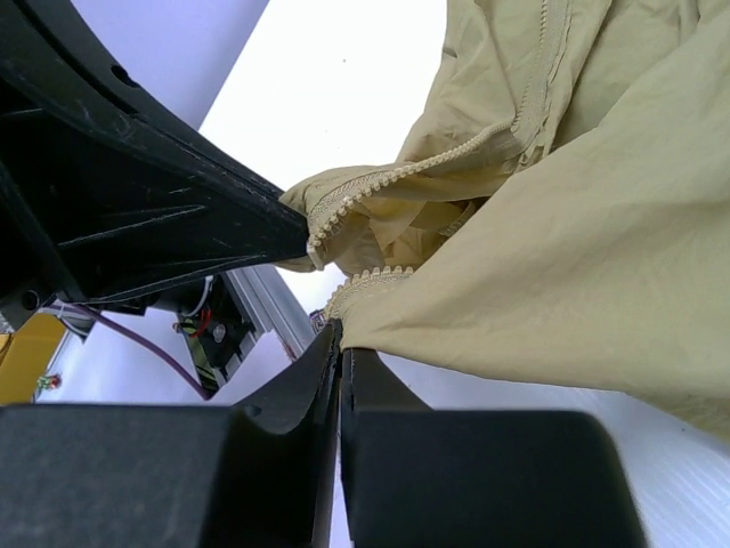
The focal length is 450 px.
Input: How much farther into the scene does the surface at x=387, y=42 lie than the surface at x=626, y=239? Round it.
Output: The surface at x=387, y=42 is farther by 26cm.
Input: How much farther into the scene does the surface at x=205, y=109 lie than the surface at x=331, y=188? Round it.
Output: The surface at x=205, y=109 is farther by 54cm.
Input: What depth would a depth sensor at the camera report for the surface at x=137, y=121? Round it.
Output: That's 14cm.
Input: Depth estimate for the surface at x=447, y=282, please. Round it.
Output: Roughly 15cm from the viewpoint.
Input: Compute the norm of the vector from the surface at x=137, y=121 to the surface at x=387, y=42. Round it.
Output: Roughly 35cm in a straight line.
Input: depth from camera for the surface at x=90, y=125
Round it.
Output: I'd estimate 12cm.
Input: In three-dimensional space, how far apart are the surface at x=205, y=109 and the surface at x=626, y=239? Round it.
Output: Roughly 68cm in a straight line.
